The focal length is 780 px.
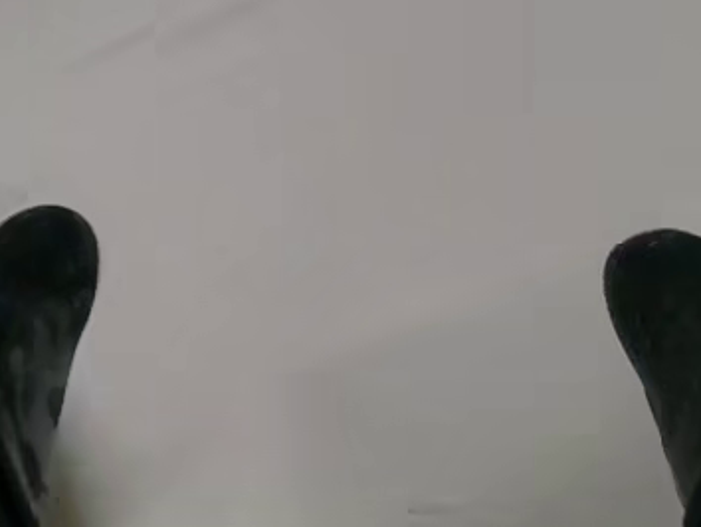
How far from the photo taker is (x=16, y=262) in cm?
8.7

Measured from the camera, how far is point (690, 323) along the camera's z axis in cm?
8.8

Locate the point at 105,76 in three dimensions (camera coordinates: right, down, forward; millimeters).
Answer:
(-93, -71, 289)

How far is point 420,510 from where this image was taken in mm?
163

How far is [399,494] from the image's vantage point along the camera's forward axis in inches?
6.61

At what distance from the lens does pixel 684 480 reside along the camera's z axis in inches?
3.51

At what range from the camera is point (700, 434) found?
8.5cm

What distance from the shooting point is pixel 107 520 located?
7.62 inches

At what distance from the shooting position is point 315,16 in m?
0.267

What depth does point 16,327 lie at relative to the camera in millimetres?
75
